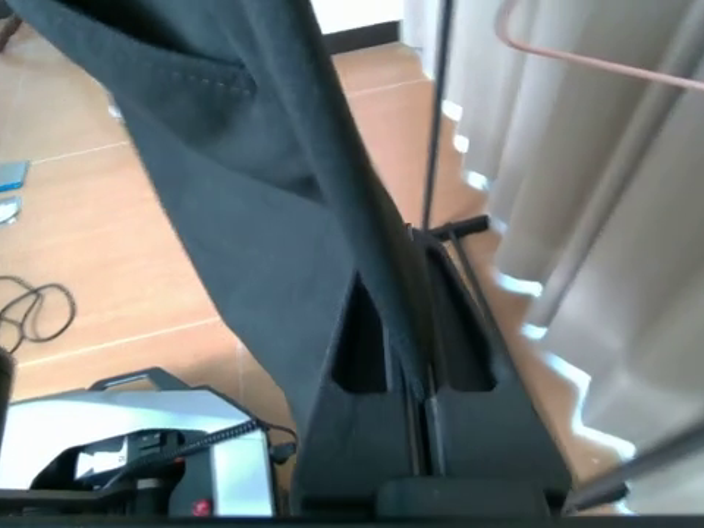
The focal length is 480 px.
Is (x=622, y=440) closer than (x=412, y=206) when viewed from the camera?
Yes

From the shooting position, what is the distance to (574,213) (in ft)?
3.332

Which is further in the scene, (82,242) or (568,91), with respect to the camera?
(82,242)

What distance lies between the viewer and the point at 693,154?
0.603 metres

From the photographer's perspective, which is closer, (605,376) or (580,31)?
(580,31)

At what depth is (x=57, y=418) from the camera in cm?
93.1

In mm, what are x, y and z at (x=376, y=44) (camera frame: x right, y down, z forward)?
(100, -904, 1940)

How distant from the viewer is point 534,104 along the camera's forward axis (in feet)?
3.244

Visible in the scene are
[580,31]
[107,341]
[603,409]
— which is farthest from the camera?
[107,341]

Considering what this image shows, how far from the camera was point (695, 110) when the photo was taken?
56.5cm

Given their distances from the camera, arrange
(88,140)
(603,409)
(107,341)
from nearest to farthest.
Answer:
1. (603,409)
2. (107,341)
3. (88,140)

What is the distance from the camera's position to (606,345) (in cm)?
98.7

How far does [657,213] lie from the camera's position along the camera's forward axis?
69.8 cm

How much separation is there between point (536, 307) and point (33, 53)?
2.335 m

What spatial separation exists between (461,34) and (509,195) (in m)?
0.456

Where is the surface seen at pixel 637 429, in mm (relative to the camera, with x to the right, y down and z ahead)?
(588, 340, 946)

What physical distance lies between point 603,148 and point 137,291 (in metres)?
1.237

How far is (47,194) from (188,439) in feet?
3.833

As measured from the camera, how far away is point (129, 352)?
1265mm

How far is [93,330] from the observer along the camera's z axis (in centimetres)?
130.9

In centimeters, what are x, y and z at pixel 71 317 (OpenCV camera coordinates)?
(-79.3, 15.2, 133.8)

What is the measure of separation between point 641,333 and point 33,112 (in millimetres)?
2184

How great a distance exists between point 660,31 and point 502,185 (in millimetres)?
628
